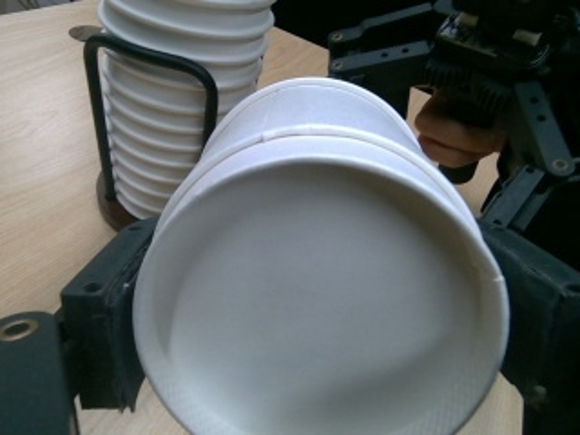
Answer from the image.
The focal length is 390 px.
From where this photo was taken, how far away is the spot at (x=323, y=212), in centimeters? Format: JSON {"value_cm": 6.5}
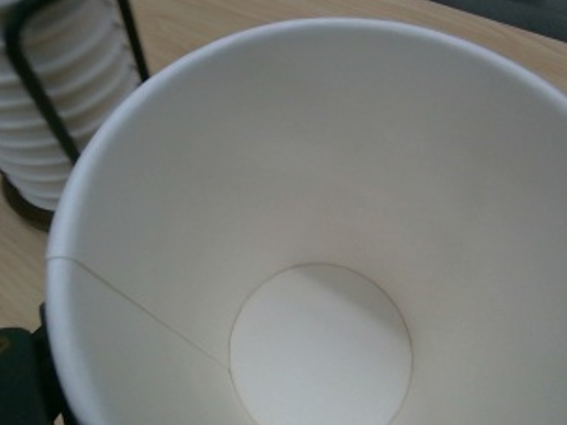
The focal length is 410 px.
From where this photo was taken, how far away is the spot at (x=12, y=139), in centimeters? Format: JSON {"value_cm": 18.8}
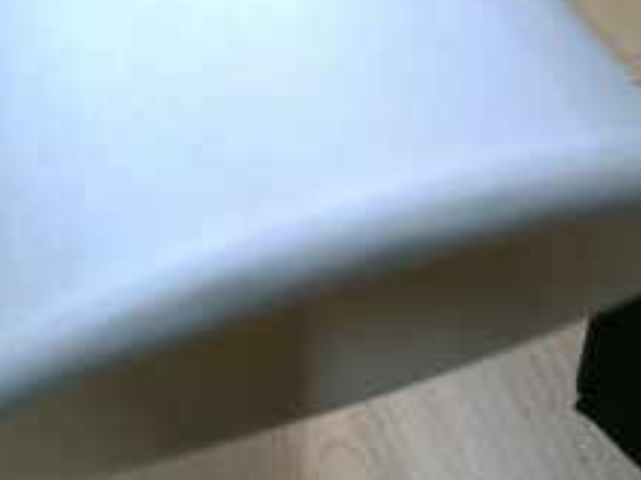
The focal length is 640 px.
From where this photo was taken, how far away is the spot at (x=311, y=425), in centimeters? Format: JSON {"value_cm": 19.7}
